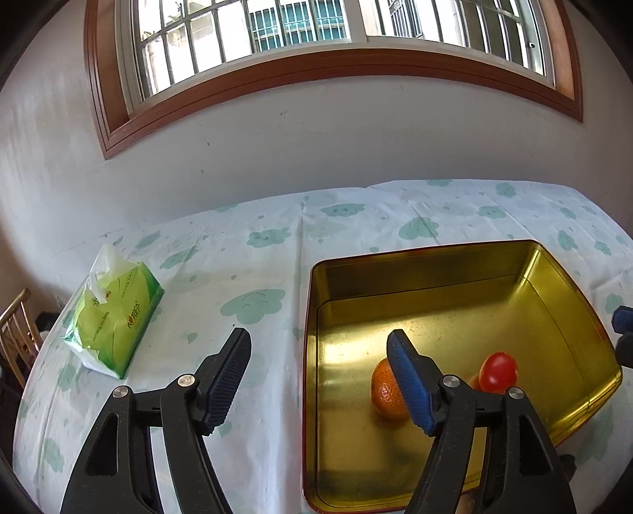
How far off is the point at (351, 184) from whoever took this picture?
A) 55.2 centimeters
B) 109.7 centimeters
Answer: A
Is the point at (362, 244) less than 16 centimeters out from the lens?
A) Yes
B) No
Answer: B
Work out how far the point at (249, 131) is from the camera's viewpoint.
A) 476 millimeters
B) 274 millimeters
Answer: A
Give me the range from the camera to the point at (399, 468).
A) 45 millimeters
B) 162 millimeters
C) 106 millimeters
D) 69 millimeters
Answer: C
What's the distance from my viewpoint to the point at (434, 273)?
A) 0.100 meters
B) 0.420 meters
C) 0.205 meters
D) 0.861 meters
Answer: C
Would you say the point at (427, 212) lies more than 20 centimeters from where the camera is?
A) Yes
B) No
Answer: A
